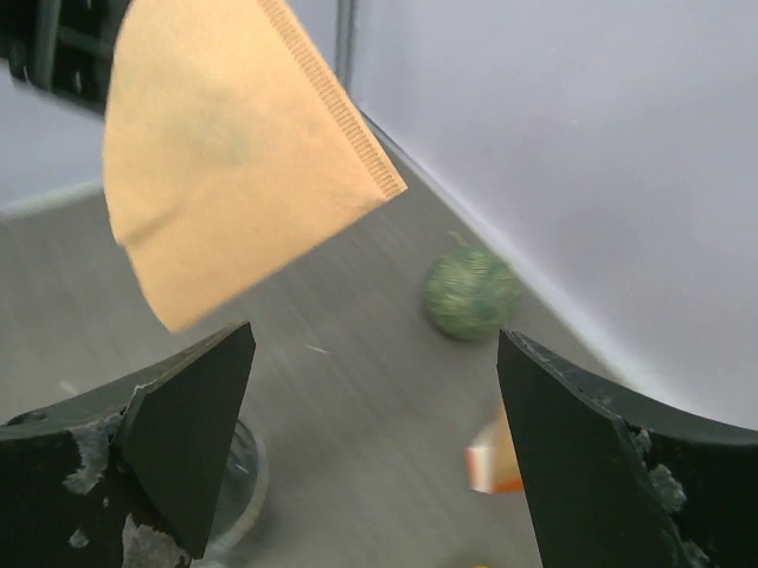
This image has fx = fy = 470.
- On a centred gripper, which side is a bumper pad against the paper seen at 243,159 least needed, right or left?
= right
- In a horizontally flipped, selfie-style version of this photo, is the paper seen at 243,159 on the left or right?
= right
